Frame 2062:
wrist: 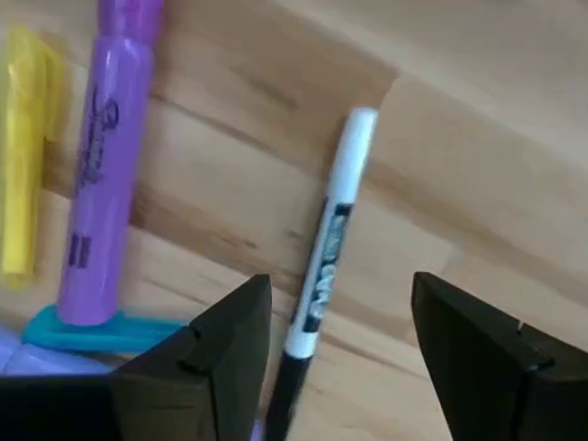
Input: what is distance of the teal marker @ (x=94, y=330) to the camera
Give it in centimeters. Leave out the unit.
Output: 14.8
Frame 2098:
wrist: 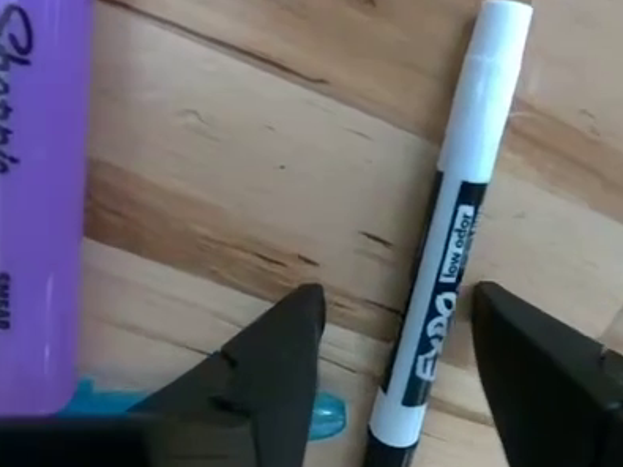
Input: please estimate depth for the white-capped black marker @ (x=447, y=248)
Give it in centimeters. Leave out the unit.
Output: 8.2
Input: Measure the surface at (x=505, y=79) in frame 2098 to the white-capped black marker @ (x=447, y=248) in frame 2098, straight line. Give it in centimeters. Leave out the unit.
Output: 2.8
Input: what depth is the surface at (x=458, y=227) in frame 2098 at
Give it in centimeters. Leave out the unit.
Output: 8.1
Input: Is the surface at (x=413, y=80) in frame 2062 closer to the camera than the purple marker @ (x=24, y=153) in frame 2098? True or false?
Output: false
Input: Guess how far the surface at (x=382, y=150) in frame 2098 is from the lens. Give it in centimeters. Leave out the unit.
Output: 8.0
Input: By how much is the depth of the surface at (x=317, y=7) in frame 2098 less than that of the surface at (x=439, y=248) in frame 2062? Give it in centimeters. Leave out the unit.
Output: 7.9
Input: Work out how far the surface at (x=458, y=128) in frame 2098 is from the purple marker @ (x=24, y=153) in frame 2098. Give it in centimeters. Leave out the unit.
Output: 6.3
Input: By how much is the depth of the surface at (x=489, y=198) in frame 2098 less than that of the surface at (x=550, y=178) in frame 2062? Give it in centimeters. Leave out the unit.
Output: 6.1
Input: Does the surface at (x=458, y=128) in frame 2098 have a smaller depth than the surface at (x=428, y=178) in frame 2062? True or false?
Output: true
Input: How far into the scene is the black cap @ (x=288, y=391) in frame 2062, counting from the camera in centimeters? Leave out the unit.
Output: 15.7
